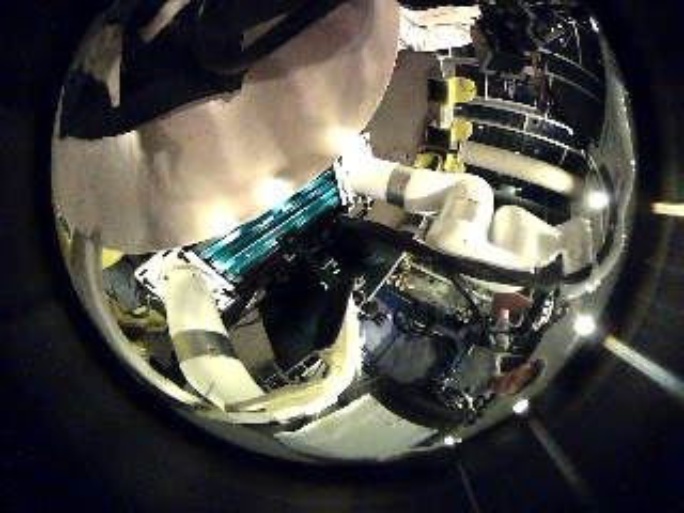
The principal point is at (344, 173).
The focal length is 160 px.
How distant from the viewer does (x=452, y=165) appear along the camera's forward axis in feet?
9.823

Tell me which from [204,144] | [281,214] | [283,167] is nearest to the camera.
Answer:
[204,144]

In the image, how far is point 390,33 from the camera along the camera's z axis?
0.307 m

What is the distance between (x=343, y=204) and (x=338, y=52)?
1.123 feet

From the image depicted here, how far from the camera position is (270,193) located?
21.3 cm

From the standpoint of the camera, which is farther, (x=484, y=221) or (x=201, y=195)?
(x=484, y=221)

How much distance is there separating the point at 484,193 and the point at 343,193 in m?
0.304

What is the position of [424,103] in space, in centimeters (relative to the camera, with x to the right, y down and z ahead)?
(131.8, -115.0, 238.5)

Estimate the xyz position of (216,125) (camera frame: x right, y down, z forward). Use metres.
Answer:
(-0.140, -0.053, 0.144)

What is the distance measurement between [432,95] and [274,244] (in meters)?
3.104

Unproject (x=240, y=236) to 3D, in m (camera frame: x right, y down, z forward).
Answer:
(-0.187, 0.113, 0.247)

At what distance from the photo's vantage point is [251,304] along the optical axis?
0.268 metres

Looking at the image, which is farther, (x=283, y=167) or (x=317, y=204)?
(x=317, y=204)

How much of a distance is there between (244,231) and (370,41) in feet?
1.457

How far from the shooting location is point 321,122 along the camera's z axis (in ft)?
0.808

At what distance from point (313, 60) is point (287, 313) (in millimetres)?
448

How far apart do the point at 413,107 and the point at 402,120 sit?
386mm

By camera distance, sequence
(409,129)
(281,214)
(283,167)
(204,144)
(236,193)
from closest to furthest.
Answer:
(204,144) → (236,193) → (283,167) → (281,214) → (409,129)

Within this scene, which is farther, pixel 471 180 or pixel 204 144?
pixel 471 180

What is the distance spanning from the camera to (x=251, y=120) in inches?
6.75

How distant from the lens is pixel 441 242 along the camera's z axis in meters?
0.196

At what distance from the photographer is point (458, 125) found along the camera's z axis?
2.625m

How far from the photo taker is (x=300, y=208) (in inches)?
13.14
